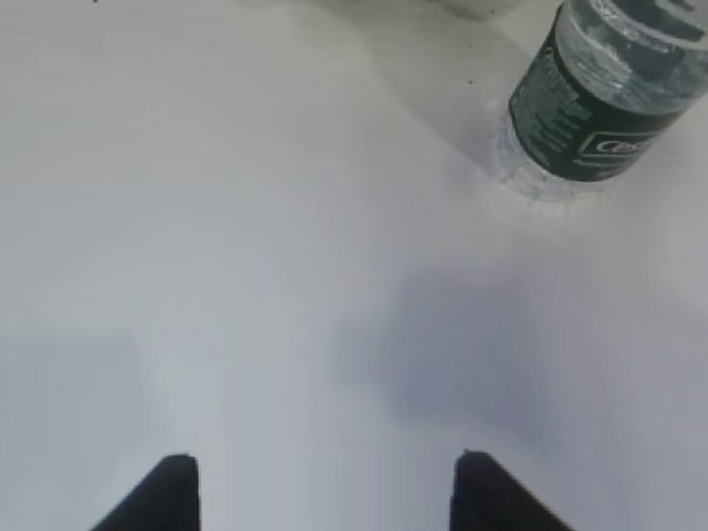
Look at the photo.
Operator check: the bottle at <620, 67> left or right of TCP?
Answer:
Right
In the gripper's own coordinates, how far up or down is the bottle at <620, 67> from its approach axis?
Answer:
67 mm up
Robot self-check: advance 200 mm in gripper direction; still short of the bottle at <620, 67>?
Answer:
No
